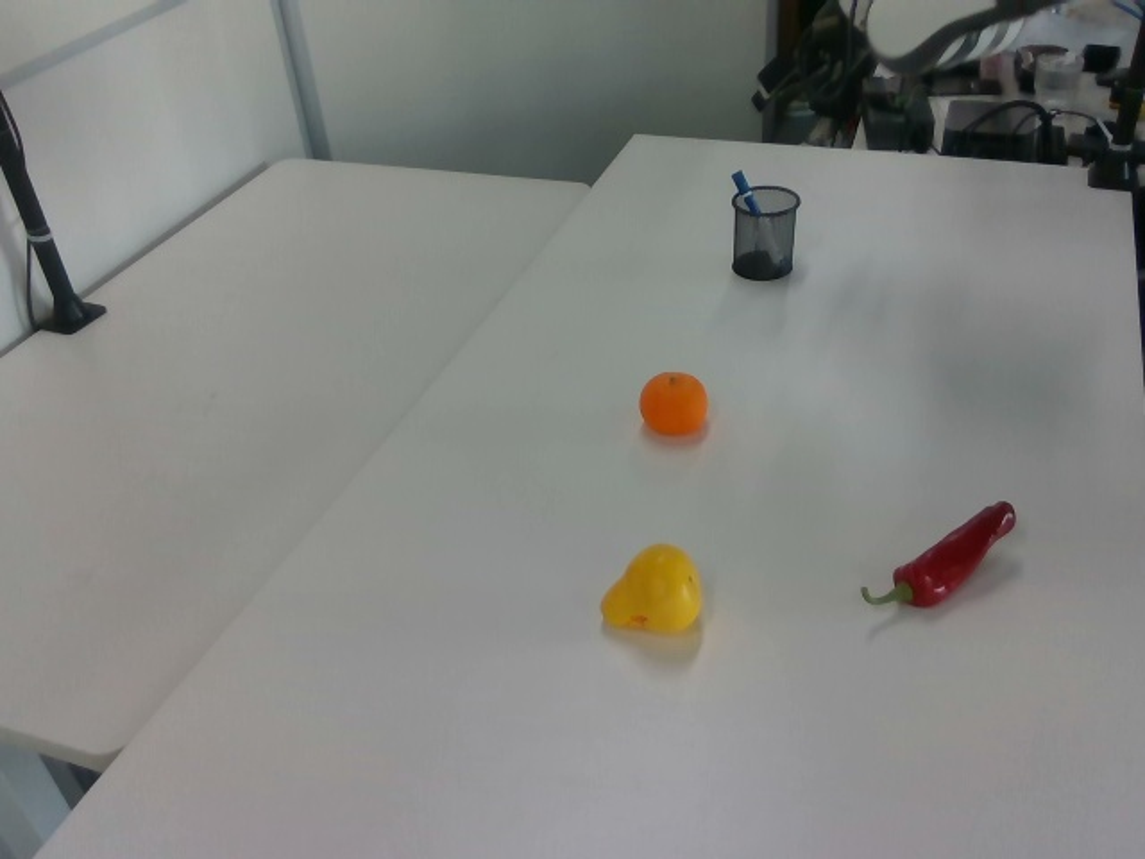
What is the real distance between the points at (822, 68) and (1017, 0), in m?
0.325
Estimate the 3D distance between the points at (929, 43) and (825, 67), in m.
0.246
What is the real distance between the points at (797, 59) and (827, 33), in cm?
4.3
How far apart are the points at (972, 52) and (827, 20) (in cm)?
19.4
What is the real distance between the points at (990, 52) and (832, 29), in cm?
18.4
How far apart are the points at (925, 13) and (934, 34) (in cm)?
2.2
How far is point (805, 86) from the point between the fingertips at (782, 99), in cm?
4.3
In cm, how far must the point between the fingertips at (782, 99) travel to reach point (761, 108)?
5.2
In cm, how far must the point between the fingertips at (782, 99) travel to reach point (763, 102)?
5.9
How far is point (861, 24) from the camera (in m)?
1.193
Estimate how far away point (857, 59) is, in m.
1.251
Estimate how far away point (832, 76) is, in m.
1.323
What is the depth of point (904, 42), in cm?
105.1
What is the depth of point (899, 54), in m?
1.063
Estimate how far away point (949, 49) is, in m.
1.056
